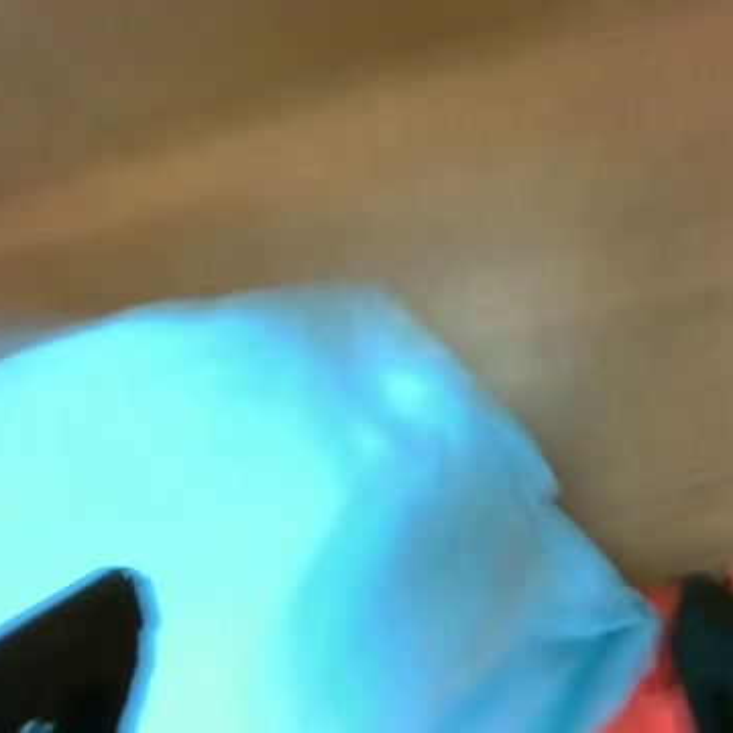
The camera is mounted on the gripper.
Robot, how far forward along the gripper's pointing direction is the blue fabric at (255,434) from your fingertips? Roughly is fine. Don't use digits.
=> Twenty-one centimetres
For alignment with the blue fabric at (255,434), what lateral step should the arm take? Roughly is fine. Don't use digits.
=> Left by eight centimetres
